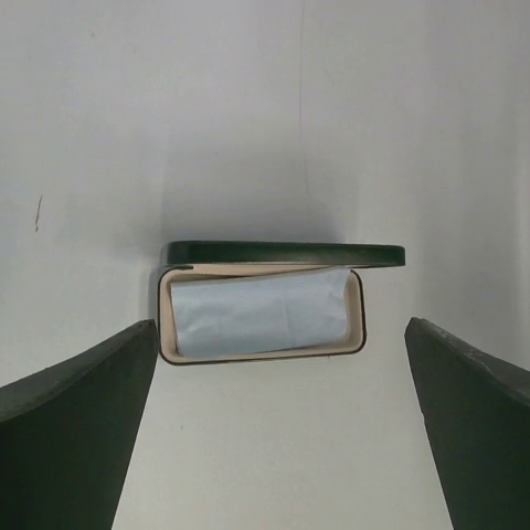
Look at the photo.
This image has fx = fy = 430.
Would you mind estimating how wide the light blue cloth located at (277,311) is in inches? 2.3 inches
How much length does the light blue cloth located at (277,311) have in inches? 5.4 inches
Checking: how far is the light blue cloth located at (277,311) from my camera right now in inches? 13.4 inches
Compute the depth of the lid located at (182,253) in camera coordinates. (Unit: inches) 9.6 inches
